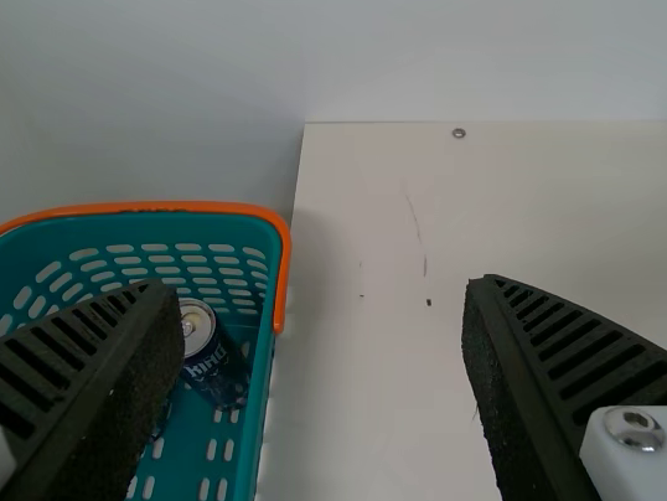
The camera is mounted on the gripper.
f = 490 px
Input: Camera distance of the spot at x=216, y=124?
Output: 55.1 cm.
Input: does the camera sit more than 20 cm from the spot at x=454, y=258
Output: Yes.
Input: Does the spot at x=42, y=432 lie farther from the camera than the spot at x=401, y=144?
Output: No.
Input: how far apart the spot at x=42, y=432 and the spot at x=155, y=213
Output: 39.2 cm.
